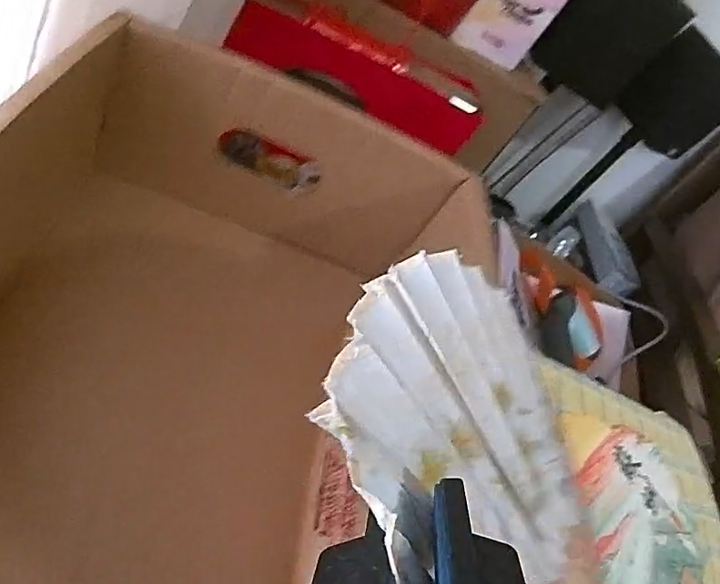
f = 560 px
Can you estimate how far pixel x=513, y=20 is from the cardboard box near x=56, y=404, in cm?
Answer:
64.0
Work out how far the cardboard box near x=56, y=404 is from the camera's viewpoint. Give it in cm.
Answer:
22.8
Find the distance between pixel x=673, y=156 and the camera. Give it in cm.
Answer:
91.2
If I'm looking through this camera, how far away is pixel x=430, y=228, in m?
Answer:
0.349
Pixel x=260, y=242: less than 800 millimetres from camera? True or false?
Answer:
True.
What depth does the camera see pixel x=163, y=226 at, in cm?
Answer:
33.1
